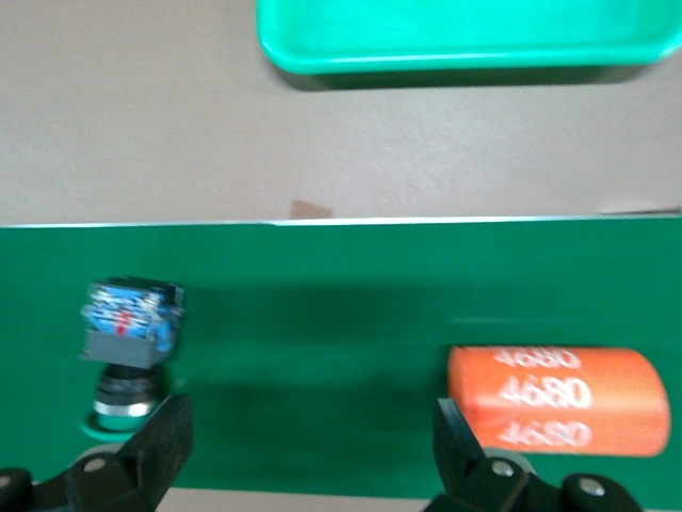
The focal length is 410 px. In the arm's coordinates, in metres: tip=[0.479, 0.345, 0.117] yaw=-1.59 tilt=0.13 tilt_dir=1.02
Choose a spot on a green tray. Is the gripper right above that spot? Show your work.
Green tray: pixel (321, 330)
Spot straight below the gripper: (333, 365)
Error right in the image: about -0.006 m
Error up in the image: about 0.019 m
Image right, in the arm's axes = (cos(yaw), sin(yaw)) = (cos(-1.59), sin(-1.59)) = (-0.019, -1.000)
Image up, in the arm's axes = (-sin(yaw), cos(yaw)) = (1.000, -0.019)
Move = error right * image right + error up * image up = -0.006 * (-0.019, -1.000) + 0.019 * (1.000, -0.019) = (0.019, 0.006) m
Goal = tip + move = (0.479, 0.345) + (0.019, 0.006) = (0.498, 0.351) m
Distance to move = sqrt(0.019^2 + 0.006^2) = 0.01992 m
Lined up (within 0.02 m)? 0.01992 < 0.02, so yes
